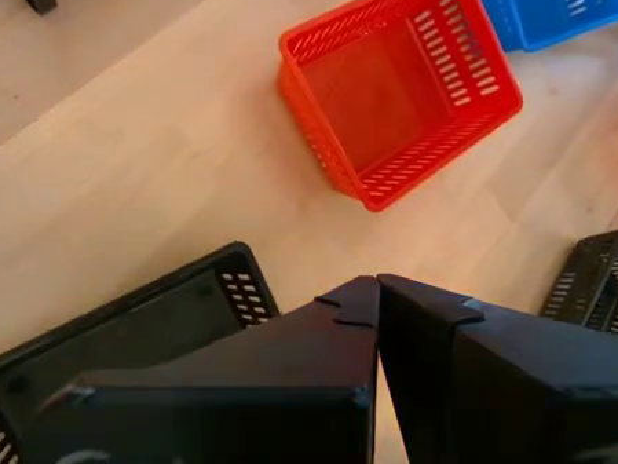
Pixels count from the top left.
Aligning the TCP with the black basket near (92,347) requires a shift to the left.
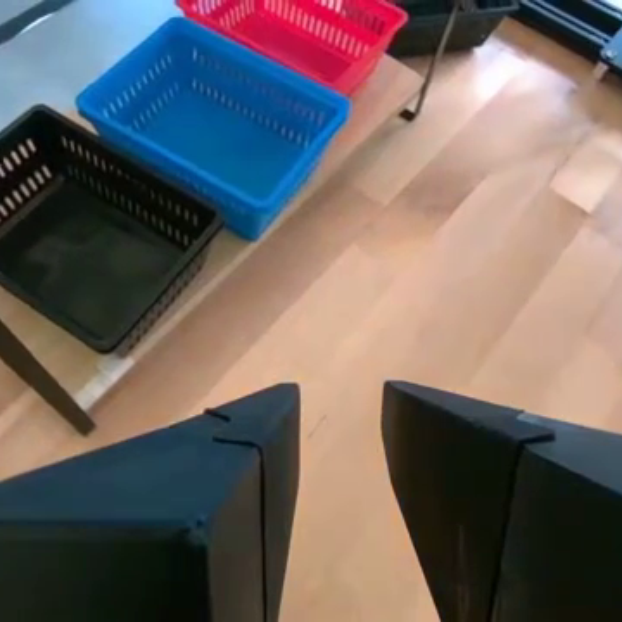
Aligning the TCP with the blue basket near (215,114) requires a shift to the left.
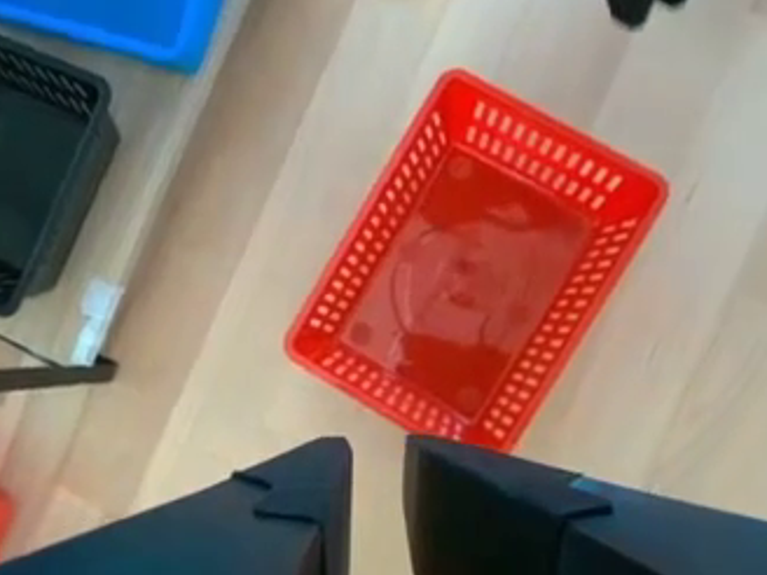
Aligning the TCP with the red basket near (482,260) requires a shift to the right.
